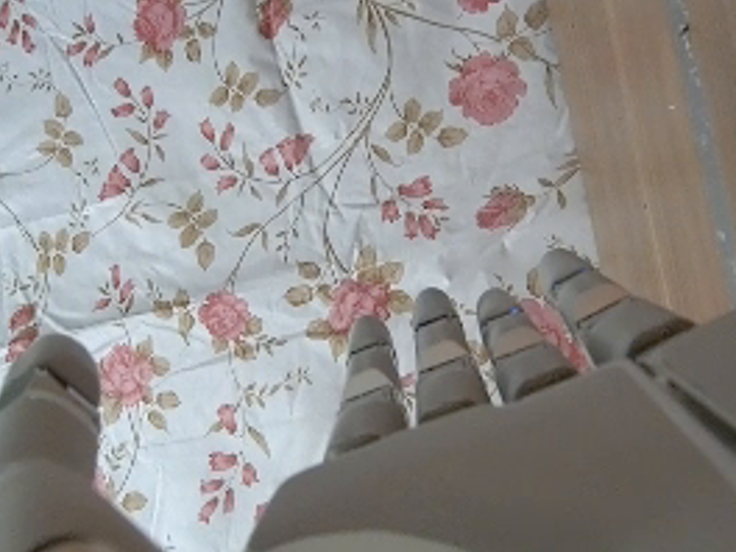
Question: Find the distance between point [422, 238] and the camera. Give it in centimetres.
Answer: 55.0

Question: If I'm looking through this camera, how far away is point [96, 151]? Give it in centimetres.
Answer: 62.9

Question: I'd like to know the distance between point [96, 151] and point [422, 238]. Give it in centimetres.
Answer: 34.7

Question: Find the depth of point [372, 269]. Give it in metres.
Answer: 0.558

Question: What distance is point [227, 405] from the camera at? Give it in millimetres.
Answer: 587

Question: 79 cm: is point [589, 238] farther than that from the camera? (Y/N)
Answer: N

